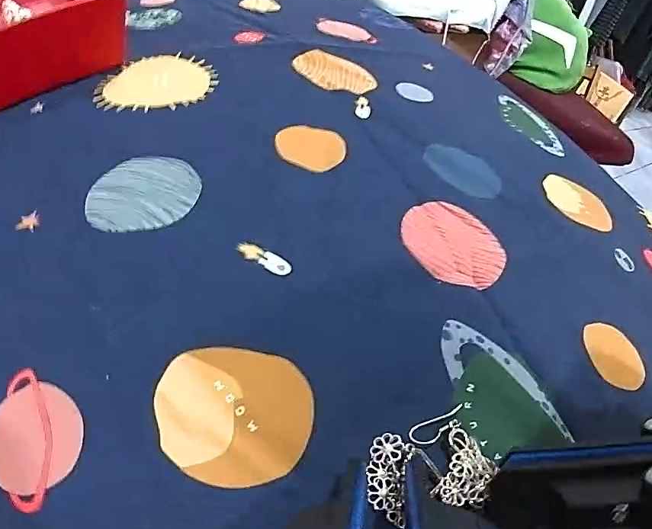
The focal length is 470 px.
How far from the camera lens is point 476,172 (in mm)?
235

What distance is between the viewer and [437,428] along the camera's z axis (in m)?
0.136

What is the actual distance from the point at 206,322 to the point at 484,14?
0.728 metres

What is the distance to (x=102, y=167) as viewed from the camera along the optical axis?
190mm

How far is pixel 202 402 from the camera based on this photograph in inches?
5.08

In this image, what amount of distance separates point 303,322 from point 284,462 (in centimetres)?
4.8

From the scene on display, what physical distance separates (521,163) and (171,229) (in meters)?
0.196

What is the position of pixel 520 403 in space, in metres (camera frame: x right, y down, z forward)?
(0.067, 0.047, 0.147)

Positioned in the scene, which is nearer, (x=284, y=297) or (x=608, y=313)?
(x=284, y=297)

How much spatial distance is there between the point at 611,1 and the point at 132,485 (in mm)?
2563

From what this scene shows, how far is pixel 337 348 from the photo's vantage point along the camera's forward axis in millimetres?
149

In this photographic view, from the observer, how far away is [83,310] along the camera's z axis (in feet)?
0.468

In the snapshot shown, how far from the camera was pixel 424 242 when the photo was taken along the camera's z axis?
190 mm

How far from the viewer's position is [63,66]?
0.735 ft

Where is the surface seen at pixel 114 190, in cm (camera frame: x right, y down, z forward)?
(-8.8, -3.3, 18.1)

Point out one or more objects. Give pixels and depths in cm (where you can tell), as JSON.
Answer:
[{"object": "small jewel", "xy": [16, 10]}, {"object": "navy planet-print bedspread", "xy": [248, 220], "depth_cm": 18.0}]

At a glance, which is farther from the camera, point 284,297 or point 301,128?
point 301,128

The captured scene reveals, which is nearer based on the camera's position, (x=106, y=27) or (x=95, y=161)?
(x=95, y=161)
